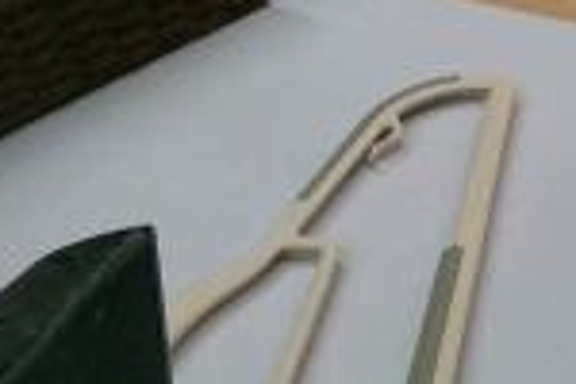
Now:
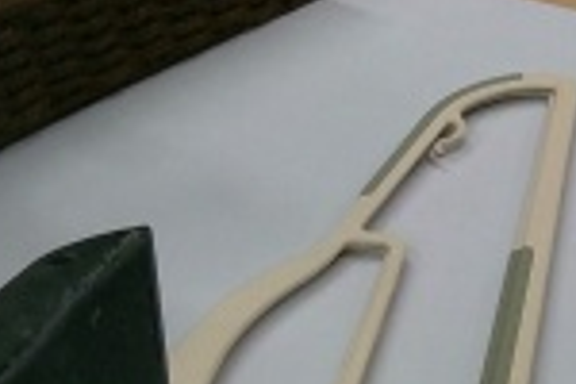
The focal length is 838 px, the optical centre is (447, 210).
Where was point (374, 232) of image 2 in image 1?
[309, 236]
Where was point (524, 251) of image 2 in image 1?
[454, 251]
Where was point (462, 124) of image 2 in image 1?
[400, 127]
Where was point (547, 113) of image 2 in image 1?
[483, 113]
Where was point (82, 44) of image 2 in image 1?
[23, 60]
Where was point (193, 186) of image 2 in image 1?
[135, 197]
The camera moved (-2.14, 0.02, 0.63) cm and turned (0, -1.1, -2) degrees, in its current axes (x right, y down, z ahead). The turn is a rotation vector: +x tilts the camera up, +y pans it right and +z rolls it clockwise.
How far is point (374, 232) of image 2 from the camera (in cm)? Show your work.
Match in image 1: (309, 236)
Lens distortion: small
With the camera's turn undone = (309, 236) rotated by (0, 1.1, 2) degrees = (325, 231)
Parallax in x = 325 - 374 = -49 px
Pixels from centre = 325 - 447 = -122 px
Depth = (focal length × move right - pixels from centre × move ahead) / parallax = (838 × (-2.14) - (-122) × 0.63) / (-49) = (-1793.32 - (-76.86)) / (-49) = -1716.46 / (-49) = 35.0 cm
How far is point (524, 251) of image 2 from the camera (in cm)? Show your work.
Match in image 1: (454, 251)
Lens distortion: small
With the camera's turn undone = (454, 251) rotated by (0, 1.1, 2) degrees = (469, 252)
Parallax in x = 469 - 524 = -55 px
Pixels from centre = 469 - 447 = 22 px
Depth = (focal length × move right - pixels from centre × move ahead) / parallax = (838 × (-2.14) - 22 × 0.63) / (-55) = (-1793.32 - 13.86) / (-55) = -1807.18 / (-55) = 32.9 cm
